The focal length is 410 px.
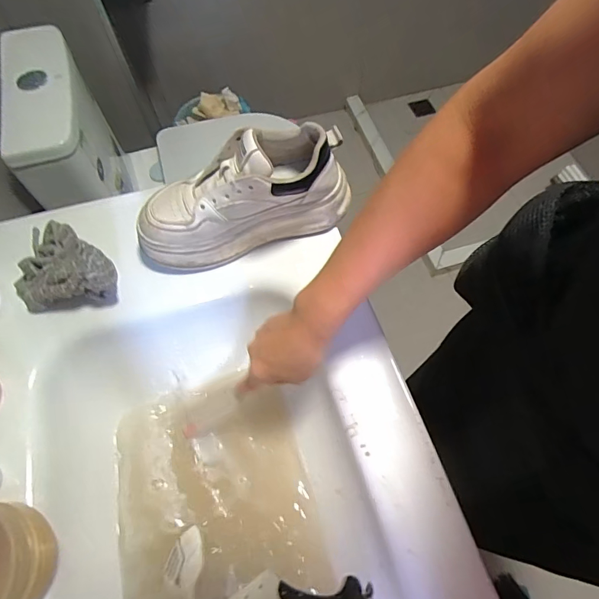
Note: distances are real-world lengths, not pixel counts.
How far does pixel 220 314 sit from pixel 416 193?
302mm

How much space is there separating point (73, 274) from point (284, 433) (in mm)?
304

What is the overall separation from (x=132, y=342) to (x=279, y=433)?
214 mm

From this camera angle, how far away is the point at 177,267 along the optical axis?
1.592 feet

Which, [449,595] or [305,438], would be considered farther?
[305,438]

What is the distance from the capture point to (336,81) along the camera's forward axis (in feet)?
4.985

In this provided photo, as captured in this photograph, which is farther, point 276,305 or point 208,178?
point 276,305

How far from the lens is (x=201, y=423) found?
1.676 ft

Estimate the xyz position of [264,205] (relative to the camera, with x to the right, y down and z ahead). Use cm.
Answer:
(-3.8, -10.3, 45.1)

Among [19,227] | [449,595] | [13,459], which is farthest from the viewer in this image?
[19,227]

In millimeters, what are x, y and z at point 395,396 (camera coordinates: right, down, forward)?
(102, 103, 427)

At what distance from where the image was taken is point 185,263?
482 mm

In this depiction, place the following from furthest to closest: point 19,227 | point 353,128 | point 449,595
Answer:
point 353,128, point 19,227, point 449,595

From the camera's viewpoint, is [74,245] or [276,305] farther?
[276,305]

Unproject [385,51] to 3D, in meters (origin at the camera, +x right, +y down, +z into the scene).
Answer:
(0.319, -0.922, 1.530)

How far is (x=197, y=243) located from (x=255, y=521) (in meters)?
0.328

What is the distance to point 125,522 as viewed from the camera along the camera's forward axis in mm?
467

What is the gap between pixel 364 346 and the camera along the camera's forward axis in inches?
18.14

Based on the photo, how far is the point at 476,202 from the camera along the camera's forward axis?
0.984 ft

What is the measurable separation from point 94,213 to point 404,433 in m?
0.466

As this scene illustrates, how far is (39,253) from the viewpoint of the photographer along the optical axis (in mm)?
495

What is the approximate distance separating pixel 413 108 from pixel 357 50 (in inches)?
13.51

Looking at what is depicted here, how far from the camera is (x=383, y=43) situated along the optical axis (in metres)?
1.496
